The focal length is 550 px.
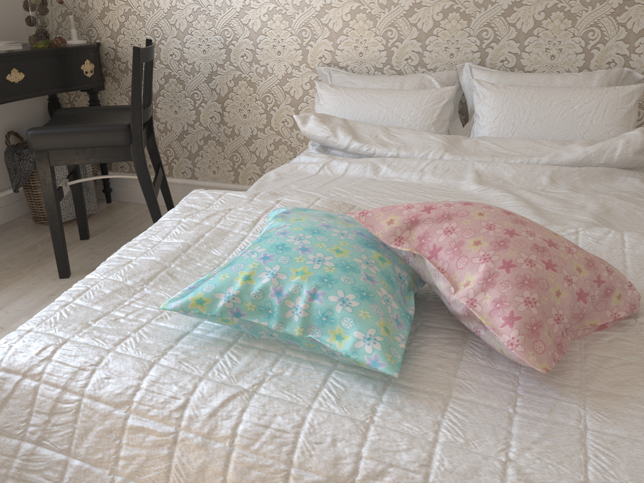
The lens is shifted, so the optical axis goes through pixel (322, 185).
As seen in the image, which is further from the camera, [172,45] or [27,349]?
[172,45]

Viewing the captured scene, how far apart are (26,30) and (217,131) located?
3.13ft

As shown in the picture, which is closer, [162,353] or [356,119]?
[162,353]

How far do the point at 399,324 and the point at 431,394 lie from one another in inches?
4.3

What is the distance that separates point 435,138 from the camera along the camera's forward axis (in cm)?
181

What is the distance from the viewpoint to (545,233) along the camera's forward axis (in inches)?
34.7

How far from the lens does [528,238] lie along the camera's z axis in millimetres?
844

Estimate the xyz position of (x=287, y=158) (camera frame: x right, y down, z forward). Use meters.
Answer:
(-0.16, -0.13, 2.57)

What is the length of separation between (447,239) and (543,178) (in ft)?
2.84

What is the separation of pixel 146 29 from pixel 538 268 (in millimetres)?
2303

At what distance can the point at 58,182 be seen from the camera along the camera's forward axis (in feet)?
8.31

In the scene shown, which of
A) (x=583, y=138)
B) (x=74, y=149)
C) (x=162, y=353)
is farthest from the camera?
(x=74, y=149)

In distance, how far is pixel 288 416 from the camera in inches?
27.9

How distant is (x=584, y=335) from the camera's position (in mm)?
848

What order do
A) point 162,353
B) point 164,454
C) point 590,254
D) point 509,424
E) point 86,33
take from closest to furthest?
1. point 509,424
2. point 164,454
3. point 162,353
4. point 590,254
5. point 86,33

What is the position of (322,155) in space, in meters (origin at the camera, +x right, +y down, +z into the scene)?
(0.00, -0.10, 1.85)

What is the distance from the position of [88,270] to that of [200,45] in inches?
43.3

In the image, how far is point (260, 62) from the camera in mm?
2470

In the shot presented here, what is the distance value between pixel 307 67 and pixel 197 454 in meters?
1.90

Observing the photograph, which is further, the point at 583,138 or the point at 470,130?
the point at 470,130

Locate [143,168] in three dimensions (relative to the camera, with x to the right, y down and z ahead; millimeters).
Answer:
(-660, -62, 2056)

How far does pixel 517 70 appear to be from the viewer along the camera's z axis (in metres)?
2.14

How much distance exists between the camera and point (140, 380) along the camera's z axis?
781 mm
